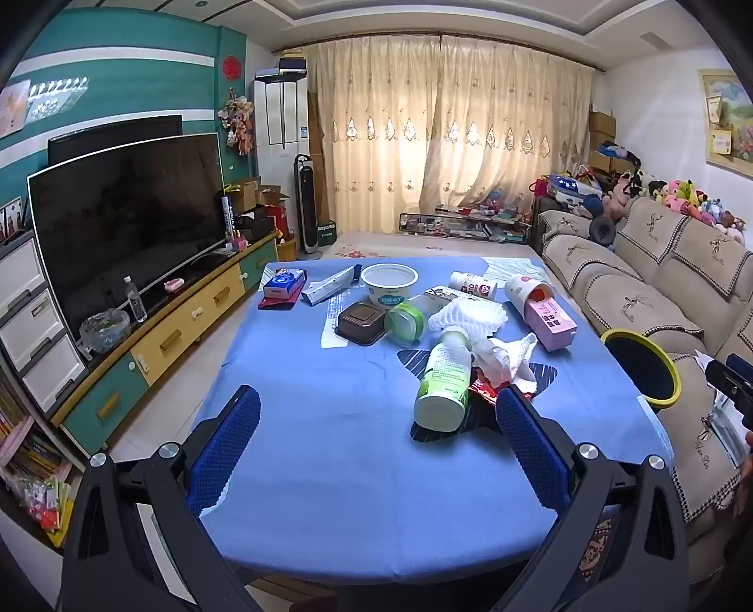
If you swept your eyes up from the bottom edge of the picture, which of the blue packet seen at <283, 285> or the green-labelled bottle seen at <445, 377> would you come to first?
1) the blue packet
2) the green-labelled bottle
2)
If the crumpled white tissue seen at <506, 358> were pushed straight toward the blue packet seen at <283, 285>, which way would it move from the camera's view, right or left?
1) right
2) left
2)
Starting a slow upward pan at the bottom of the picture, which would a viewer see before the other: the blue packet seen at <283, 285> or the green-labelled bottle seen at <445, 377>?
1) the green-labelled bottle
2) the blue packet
1)
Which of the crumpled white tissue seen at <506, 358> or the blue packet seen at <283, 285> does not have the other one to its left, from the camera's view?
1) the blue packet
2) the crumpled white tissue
1)
